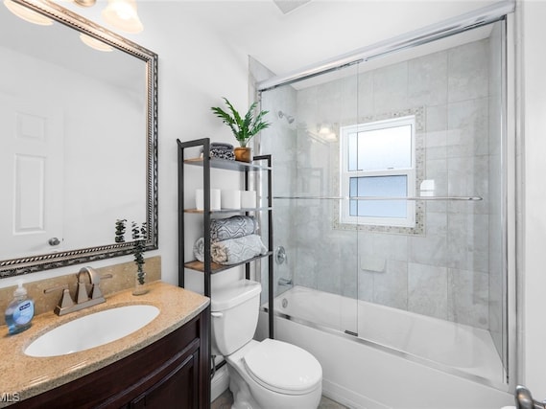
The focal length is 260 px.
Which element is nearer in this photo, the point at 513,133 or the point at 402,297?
the point at 513,133

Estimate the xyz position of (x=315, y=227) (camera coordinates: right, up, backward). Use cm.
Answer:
(37, -21, -231)

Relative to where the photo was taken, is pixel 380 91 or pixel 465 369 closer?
pixel 465 369

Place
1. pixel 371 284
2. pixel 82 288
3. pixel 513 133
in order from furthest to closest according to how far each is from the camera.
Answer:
pixel 371 284, pixel 513 133, pixel 82 288

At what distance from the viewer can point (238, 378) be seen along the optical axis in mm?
1523

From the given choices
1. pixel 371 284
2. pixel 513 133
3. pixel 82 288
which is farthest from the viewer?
pixel 371 284

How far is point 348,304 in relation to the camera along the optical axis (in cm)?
211

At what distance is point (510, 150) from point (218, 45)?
185 cm

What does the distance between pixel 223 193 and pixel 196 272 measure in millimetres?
520

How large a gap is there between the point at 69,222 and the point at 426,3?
7.12ft

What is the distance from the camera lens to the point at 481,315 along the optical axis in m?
1.77

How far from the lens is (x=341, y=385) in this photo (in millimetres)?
1718

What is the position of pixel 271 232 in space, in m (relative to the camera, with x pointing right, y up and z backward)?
(-0.02, -0.20, -1.86)

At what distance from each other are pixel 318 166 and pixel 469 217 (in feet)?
3.76

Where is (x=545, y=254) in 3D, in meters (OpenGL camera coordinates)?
(0.69, -0.13, -0.69)

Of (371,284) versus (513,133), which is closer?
(513,133)

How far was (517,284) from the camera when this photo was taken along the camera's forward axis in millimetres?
1376

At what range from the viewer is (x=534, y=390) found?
754mm

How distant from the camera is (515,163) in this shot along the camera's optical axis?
4.58 feet

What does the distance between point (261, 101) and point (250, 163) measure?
2.54 ft

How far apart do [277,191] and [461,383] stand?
1.65 metres

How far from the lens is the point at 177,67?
1.47 metres

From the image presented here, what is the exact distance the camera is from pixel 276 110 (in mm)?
2193
